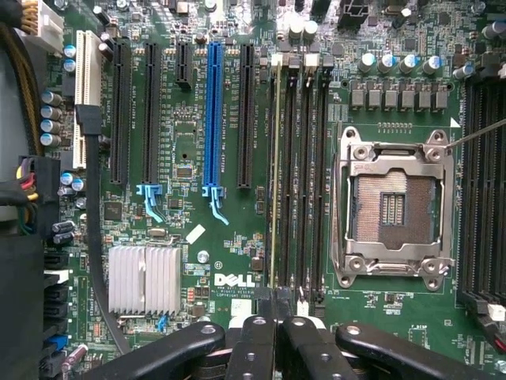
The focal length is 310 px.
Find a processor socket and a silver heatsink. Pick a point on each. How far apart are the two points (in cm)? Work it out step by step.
Processor socket: at (392, 193), depth ≈ 19.7 cm
Silver heatsink: at (145, 273), depth ≈ 19.8 cm
Offset across the image ≈ 16.5 cm
Depth offset = 19.8 - 19.7 = 0.1 cm
Total distance = sqrt(offset across the image^2 + depth offset^2) = sqrt(16.5^2 + 0.1^2) = 16.5 cm
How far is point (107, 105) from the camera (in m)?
0.206
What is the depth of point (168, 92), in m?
0.204
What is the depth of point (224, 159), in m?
0.203
